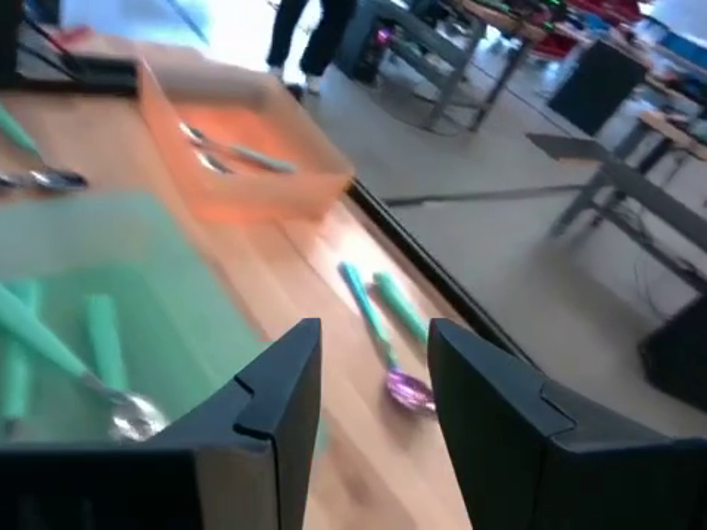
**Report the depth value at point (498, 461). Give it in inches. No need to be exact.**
3 in

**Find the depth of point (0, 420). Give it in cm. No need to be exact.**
28 cm

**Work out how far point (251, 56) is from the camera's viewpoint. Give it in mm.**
3182 mm

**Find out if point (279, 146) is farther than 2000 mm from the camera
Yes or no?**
no

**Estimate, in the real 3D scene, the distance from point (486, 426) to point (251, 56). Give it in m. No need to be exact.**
3.49 m

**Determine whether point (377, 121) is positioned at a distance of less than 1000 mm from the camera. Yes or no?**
no

